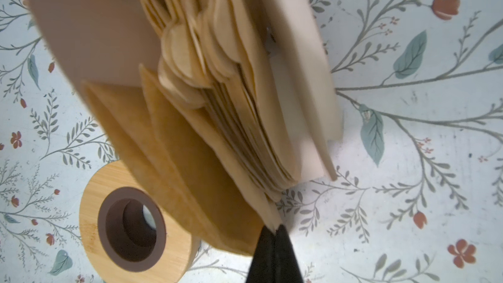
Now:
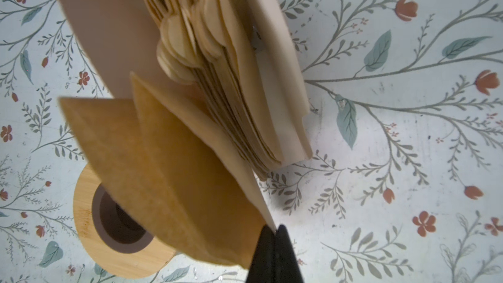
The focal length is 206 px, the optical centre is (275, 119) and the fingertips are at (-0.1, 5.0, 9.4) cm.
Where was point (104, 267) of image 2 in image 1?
out of view
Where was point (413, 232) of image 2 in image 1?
[449, 262]
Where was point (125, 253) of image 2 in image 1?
[131, 272]
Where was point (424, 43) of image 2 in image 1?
[467, 45]
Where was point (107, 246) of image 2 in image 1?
[113, 263]
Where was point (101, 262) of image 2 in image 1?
[107, 278]
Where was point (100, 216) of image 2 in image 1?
[106, 231]
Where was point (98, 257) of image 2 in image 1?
[104, 273]
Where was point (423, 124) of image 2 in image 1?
[463, 140]
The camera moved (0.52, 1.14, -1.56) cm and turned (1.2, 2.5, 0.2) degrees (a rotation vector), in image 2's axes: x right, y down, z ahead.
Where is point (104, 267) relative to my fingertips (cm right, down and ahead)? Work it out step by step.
In image 1: out of view, so can't triangulate
Depth by eye ≈ 16.8 cm
Right of the camera ≈ -13.9 cm
Down from the camera ≈ 11.4 cm
From the fingertips = (right, down, depth) − fingertips = (-13.9, 11.4, 16.8) − (-0.1, 5.0, 9.4) = (-13.8, 6.4, 7.4) cm
Would the fingertips close on that exact spot? no
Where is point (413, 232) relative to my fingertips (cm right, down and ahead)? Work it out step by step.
In image 1: (449, 262)
Lens distortion: small
Without the rotation = (449, 262) rotated by (-1.2, -2.5, -0.2) degrees = (437, 263)
Disparity in y = 263 − 232 = 31 px
Pixels from centre = 263 − 119 = 144 px
Depth = (focal length × move down − pixels from centre × move ahead) ÷ disparity = (206 × 1.14 − 144 × (-1.56)) ÷ 31 = (234.84 − (-224.64)) ÷ 31 = 459.48 ÷ 31 = 14.8 cm
Right of the camera ≈ 10.0 cm
Down from the camera ≈ 7.6 cm
From the fingertips = (right, down, depth) − fingertips = (10.0, 7.6, 14.8) − (-0.1, 5.0, 9.4) = (10.1, 2.6, 5.4) cm
Would the fingertips close on that exact spot? no
